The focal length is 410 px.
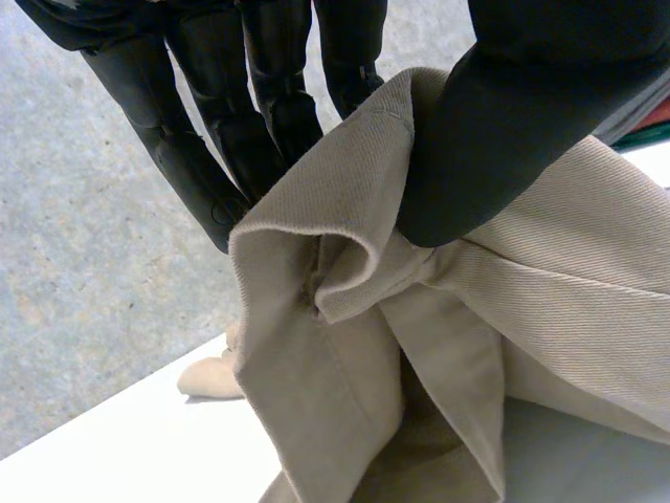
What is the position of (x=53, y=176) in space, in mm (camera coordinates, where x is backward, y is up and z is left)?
(-541, 104, 375)

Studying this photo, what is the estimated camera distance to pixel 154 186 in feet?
1.953

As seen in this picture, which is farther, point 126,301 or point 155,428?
point 126,301

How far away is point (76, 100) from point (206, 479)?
0.516 meters

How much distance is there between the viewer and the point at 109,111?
1.873ft

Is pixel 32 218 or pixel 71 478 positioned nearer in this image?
pixel 71 478

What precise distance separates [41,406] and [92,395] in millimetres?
58

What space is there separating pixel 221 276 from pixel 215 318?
0.065m

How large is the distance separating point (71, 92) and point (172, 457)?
489 millimetres

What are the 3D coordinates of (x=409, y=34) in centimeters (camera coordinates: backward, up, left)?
(-80.5, 43.5, -14.5)

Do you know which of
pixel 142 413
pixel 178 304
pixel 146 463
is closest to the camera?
pixel 146 463

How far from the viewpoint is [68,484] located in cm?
39.7

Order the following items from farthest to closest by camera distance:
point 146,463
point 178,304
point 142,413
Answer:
point 178,304, point 142,413, point 146,463

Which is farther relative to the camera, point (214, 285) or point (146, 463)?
point (214, 285)

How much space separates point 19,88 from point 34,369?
363mm

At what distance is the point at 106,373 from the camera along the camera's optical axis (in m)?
0.563

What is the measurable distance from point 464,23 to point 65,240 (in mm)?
849

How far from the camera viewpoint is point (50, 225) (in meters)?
0.539

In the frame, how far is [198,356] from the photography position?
578mm

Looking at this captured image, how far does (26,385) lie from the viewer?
20.66 inches

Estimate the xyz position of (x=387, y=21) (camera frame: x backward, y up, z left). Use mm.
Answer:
(-783, 448, -99)

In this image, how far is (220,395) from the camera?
0.427 metres

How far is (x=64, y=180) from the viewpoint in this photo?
21.50 inches
